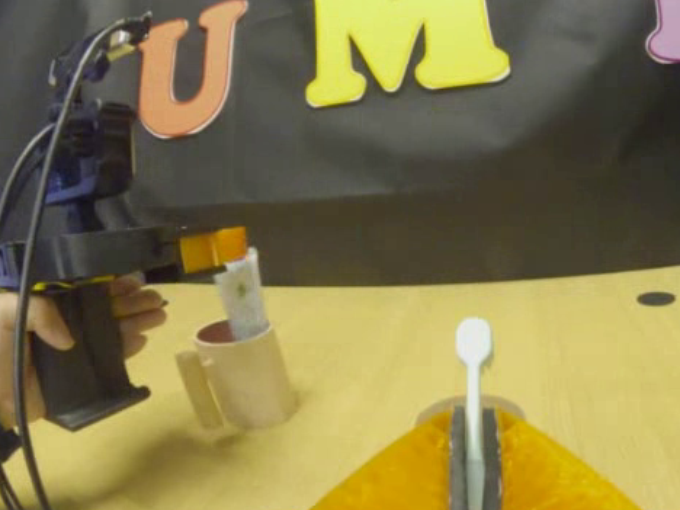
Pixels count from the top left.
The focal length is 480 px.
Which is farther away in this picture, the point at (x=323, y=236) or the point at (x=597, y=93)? the point at (x=323, y=236)
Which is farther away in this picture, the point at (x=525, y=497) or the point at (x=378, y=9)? the point at (x=378, y=9)
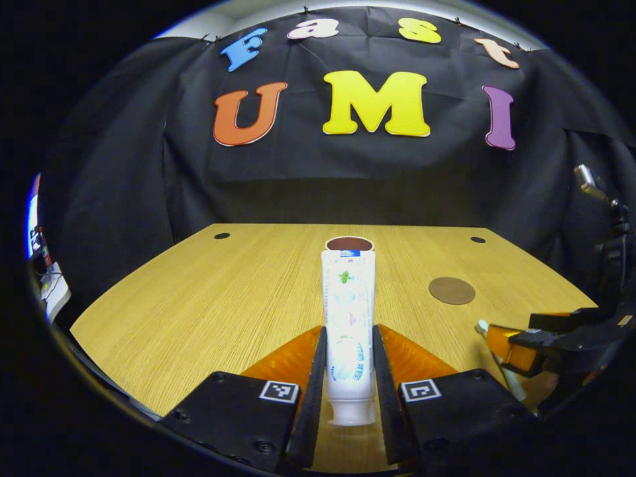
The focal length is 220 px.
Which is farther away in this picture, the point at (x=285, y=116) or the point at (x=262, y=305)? the point at (x=285, y=116)
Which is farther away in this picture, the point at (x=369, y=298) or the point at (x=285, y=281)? the point at (x=285, y=281)
